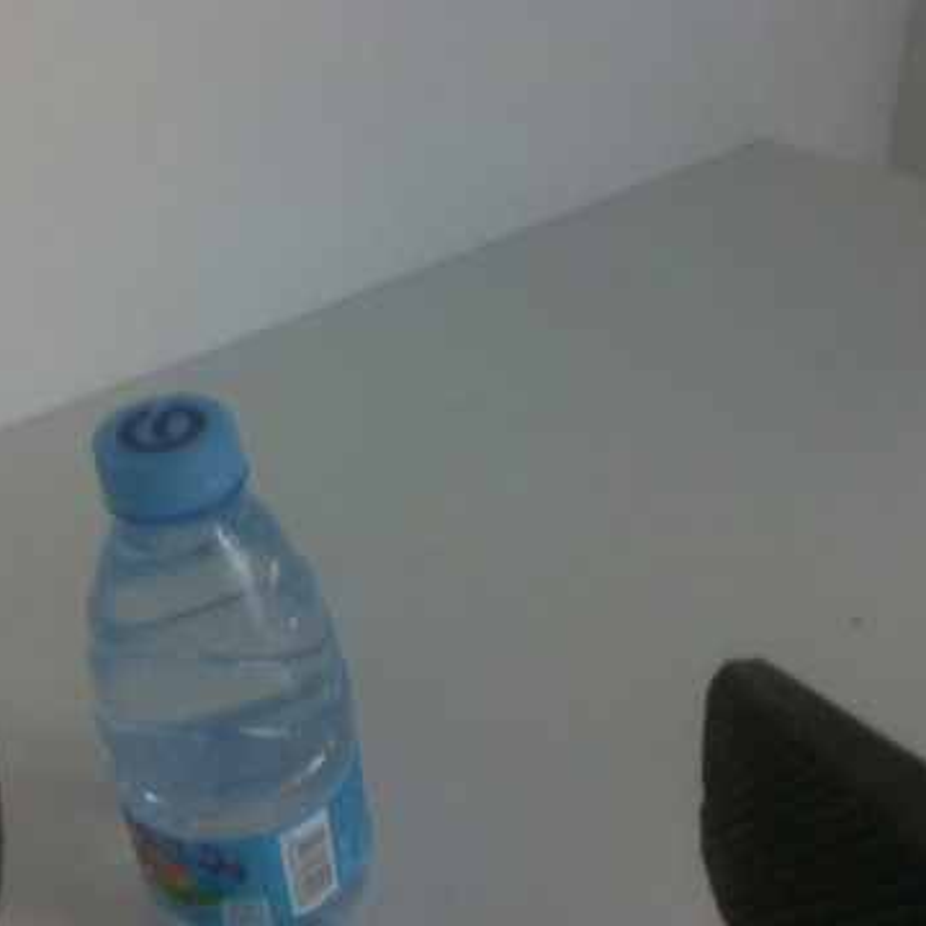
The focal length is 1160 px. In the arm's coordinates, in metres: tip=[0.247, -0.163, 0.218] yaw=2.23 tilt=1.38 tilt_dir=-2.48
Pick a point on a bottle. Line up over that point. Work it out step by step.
Bottle: pixel (214, 659)
Spot straight below the gripper: below the image
Error right in the image: about -0.031 m
Error up in the image: about 0.113 m
Image right, in the arm's axes = (cos(yaw), sin(yaw)) = (cos(2.23), sin(2.23)) = (-0.612, 0.790)
Image up, in the arm's axes = (-sin(yaw), cos(yaw)) = (-0.790, -0.612)
Move = error right * image right + error up * image up = -0.031 * (-0.612, 0.790) + 0.113 * (-0.790, -0.612) = (-0.070, -0.094) m
New position = tip + move = (0.247, -0.163) + (-0.070, -0.094) = (0.177, -0.257) m
Distance to move = sqrt((-0.070)^2 + (-0.094)^2) = 0.117 m
Lined up already (within 0.02 m)? 0.117 >= 0.02, so no
